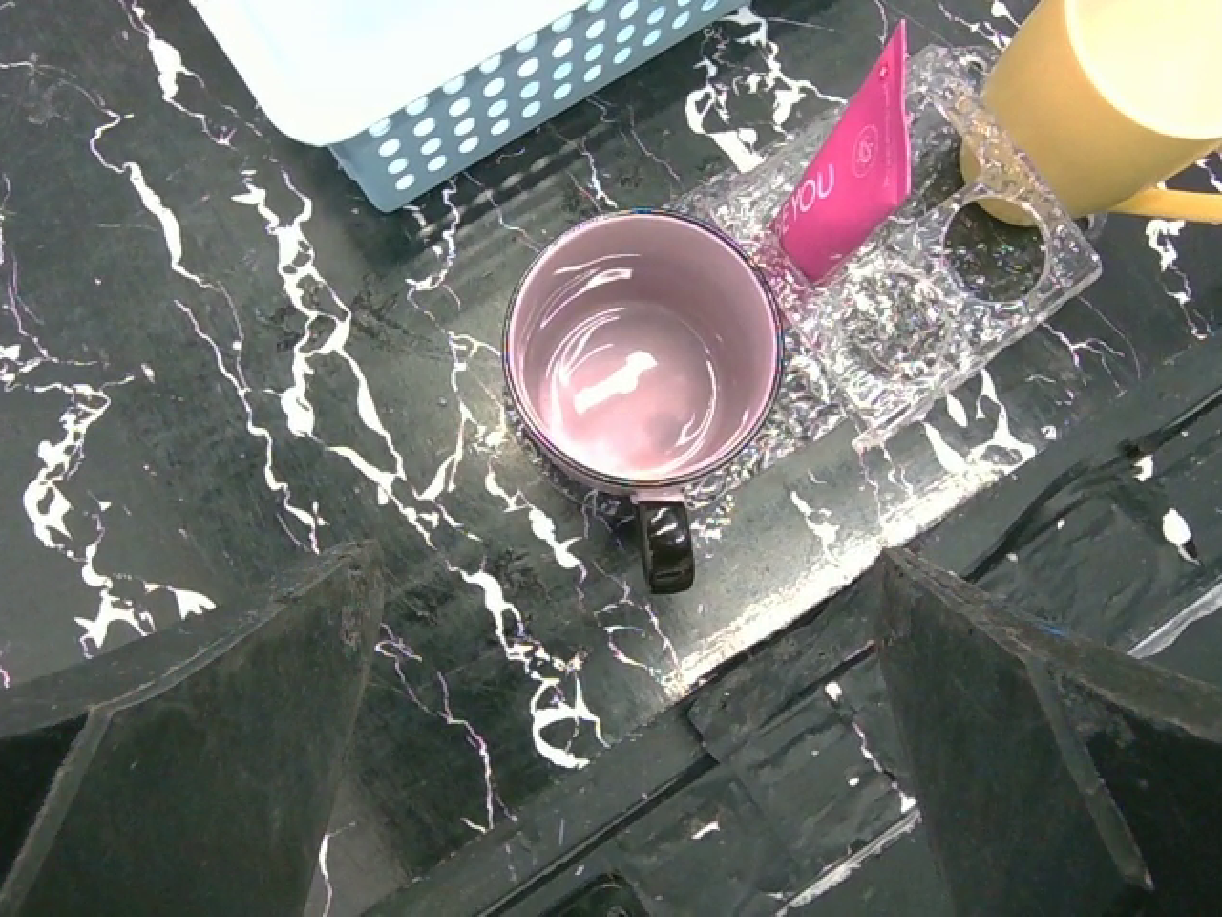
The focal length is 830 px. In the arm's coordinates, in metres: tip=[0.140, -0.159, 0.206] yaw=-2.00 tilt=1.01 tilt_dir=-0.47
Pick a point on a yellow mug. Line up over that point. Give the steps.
Yellow mug: at (1137, 85)
Going straight down, the gripper lands at: (598, 570)
Offset right in the picture ≈ 0.167 m
Offset up in the picture ≈ 0.154 m
Picture right, in the arm's axes = (cos(yaw), sin(yaw)) = (cos(-2.00), sin(-2.00)) = (-0.416, -0.909)
Picture up, in the arm's axes = (-sin(yaw), cos(yaw)) = (0.909, -0.416)
Move = offset right × picture right + offset up × picture up = 0.167 × (-0.416, -0.909) + 0.154 × (0.909, -0.416) = (0.071, -0.216) m
Goal = tip + move = (0.140, -0.159) + (0.071, -0.216) = (0.211, -0.375) m
Distance to move = √(0.071² + (-0.216)²) = 0.227 m
Lined up to begin with (within 0.02 m)? 0.227 ≥ 0.02, so no
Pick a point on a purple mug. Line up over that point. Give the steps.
Purple mug: at (642, 323)
Going straight down, the gripper lands at: (598, 570)
Offset right in the picture ≈ 0.016 m
Offset up in the picture ≈ 0.101 m
Picture right, in the arm's axes = (cos(yaw), sin(yaw)) = (cos(-2.00), sin(-2.00)) = (-0.416, -0.909)
Picture up, in the arm's axes = (-sin(yaw), cos(yaw)) = (0.909, -0.416)
Move = offset right × picture right + offset up × picture up = 0.016 × (-0.416, -0.909) + 0.101 × (0.909, -0.416) = (0.085, -0.057) m
Goal = tip + move = (0.140, -0.159) + (0.085, -0.057) = (0.225, -0.216) m
Distance to move = √(0.085² + (-0.057)²) = 0.102 m
Lined up to begin with (within 0.02 m)? 0.102 ≥ 0.02, so no
